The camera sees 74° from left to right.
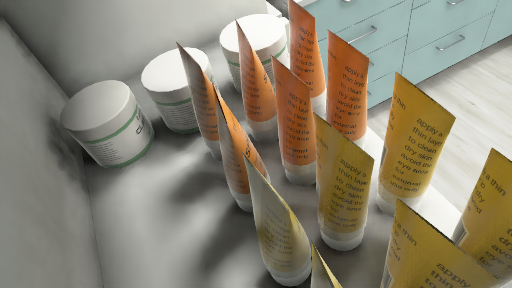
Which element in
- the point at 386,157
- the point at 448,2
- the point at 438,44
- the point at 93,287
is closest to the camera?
the point at 386,157

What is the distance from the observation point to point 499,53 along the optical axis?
211.8 centimetres

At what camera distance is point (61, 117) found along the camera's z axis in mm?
365

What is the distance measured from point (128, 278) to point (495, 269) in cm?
28.2

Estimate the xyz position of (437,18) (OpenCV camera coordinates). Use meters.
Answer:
(0.890, -0.615, 1.663)

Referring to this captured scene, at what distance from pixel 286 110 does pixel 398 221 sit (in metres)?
0.125

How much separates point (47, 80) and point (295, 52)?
1.068 ft

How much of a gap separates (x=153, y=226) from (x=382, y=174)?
0.221m

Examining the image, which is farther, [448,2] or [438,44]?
[438,44]

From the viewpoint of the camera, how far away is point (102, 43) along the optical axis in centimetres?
46.2

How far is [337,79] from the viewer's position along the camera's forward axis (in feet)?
0.904

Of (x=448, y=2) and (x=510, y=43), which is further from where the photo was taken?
(x=510, y=43)

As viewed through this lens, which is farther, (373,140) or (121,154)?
(121,154)

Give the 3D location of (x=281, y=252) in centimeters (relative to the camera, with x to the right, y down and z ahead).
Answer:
(1.7, 7.0, 22.0)

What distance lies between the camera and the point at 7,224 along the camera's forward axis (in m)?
0.222

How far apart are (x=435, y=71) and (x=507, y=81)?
42.5cm

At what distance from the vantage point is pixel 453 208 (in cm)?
29.1

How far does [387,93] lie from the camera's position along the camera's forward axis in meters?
1.884

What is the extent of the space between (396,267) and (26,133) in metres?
0.322

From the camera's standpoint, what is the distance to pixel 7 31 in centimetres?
38.7

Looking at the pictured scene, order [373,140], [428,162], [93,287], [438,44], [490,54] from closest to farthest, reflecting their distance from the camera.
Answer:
[428,162] < [93,287] < [373,140] < [438,44] < [490,54]

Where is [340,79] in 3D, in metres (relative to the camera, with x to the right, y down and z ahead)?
(0.068, -0.052, 0.272)

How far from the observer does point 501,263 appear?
19.1cm
